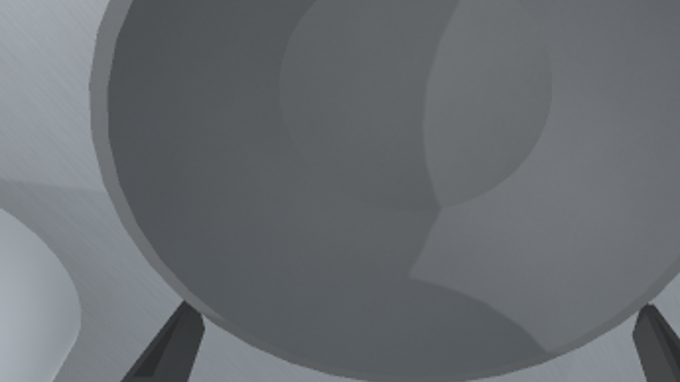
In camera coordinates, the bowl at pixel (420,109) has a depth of 14 cm.
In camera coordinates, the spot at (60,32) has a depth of 15 cm.
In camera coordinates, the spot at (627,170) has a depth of 13 cm.
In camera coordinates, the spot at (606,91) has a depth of 13 cm.
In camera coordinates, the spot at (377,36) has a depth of 14 cm.
